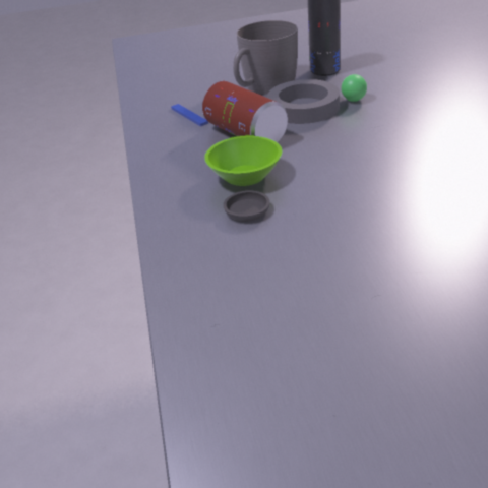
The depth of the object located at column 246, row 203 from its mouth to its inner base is 0.3 inches.
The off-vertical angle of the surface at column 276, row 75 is 8 deg.
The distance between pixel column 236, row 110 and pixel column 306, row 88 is 7.2 inches.
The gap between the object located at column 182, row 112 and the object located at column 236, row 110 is 0.5 inches.
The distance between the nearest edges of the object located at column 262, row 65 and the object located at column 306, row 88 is 0.6 inches.
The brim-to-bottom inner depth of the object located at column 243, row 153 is 1.2 inches.
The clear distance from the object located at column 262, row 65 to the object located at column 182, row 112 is 3.3 inches.
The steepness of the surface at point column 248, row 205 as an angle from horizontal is 0 deg.
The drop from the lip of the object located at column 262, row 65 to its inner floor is 3.5 inches.
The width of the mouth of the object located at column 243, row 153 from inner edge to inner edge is 3.6 inches.
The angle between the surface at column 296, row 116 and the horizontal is 90 deg.
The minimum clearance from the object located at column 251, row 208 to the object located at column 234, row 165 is 0.7 inches.
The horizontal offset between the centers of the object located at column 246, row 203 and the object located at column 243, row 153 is 3.4 inches.
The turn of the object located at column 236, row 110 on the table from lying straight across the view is 51 deg.
